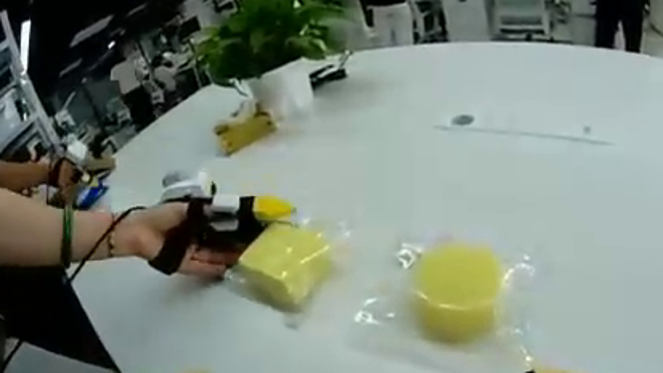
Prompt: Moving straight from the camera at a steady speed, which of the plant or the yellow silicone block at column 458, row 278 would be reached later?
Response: The plant.

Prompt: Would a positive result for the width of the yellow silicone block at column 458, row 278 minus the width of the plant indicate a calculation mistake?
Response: Yes.

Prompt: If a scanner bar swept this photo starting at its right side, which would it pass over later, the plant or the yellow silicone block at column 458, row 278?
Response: The plant.

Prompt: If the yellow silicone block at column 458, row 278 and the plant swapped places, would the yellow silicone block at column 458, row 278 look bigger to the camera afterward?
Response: No.

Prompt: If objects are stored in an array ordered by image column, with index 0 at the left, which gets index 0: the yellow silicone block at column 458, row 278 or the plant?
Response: The plant.

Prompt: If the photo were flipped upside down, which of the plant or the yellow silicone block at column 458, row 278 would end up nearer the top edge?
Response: The yellow silicone block.

